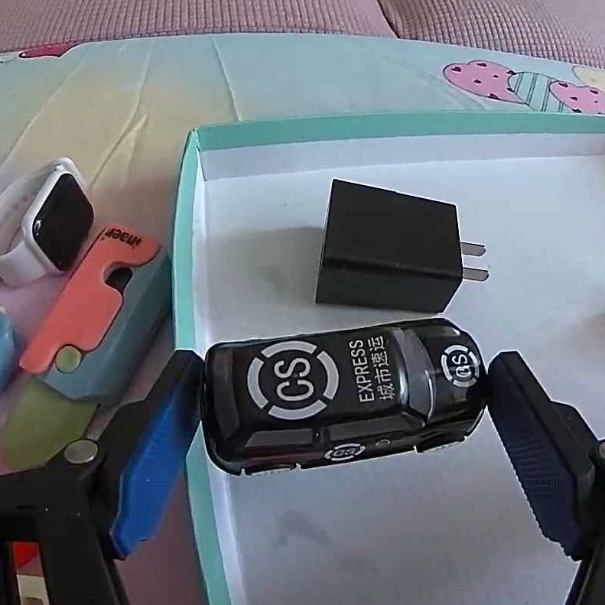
Question: Would the white watch need a longer hook than the black toy car to pull it in to the camera?
Answer: Yes.

Question: Scanning upward from the bottom edge of the image, which of the black toy car or the black charger do you hit last?
Answer: The black charger.

Question: A helper must lay a rope straight from the camera to one object. Which requires the longest rope, the black toy car or the white watch?
Answer: The white watch.

Question: Suppose the robot is aiming for the black charger but is positioned above the white watch by mistake. To fix this, should it move left or right?
Answer: Right.

Question: Suppose the frame gets spun around a half turn. Would the black toy car then be to the right or left of the white watch?
Answer: Left.

Question: For a grab at the centre of this view, which way should the robot correct to get the teal-rimmed tray located at (183,244), right or left?
Answer: Left.

